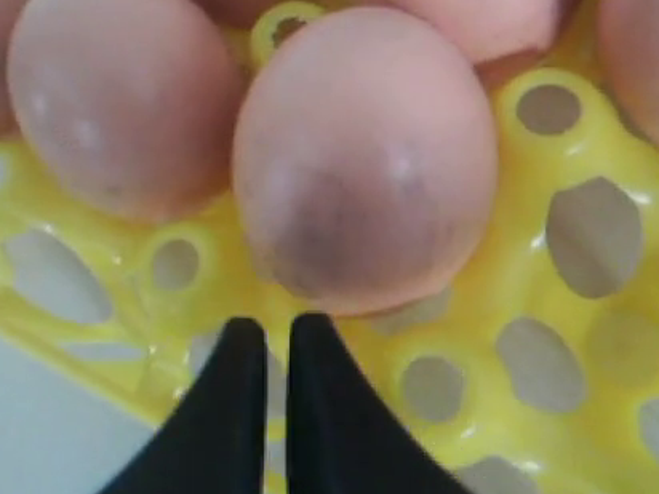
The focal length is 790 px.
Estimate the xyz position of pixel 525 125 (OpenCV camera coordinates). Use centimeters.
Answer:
(3.2, -2.0, 13.1)

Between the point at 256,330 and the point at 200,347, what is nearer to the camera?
the point at 256,330

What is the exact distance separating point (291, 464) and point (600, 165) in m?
0.07

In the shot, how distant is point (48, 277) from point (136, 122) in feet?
0.26

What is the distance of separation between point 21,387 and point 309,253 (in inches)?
4.18

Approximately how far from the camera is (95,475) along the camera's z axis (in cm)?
18.3

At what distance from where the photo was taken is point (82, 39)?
13.3cm

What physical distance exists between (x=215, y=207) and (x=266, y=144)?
31 millimetres

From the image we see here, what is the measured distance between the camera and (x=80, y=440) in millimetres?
187

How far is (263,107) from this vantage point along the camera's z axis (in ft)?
0.41

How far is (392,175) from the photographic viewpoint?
11.8 centimetres

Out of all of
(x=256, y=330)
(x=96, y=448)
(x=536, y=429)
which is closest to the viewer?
(x=256, y=330)

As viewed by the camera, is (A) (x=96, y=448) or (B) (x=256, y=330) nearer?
(B) (x=256, y=330)

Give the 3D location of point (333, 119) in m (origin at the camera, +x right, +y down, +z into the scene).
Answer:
(0.001, -0.019, 0.118)

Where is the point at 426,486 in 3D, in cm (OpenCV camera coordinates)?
(0.9, 2.2, 7.7)

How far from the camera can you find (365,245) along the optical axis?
0.12m

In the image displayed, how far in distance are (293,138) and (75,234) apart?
0.06m

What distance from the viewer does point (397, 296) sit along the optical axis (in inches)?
5.01

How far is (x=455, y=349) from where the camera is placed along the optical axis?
13.5 centimetres

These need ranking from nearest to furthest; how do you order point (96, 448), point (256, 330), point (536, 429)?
point (256, 330), point (536, 429), point (96, 448)

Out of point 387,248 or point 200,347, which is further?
point 200,347

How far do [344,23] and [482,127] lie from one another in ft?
0.09

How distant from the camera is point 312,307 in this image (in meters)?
0.13
